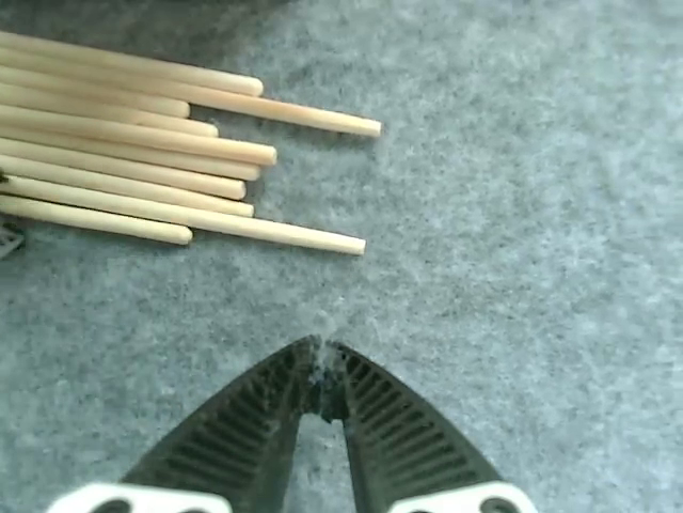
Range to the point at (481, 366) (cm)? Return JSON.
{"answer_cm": 13.5}
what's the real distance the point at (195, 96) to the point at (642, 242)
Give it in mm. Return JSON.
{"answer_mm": 139}
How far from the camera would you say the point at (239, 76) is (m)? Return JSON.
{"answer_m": 0.149}
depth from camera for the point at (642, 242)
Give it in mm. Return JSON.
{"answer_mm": 138}
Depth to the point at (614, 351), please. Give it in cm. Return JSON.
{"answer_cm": 13.4}
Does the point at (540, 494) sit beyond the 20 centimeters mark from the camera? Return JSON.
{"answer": false}
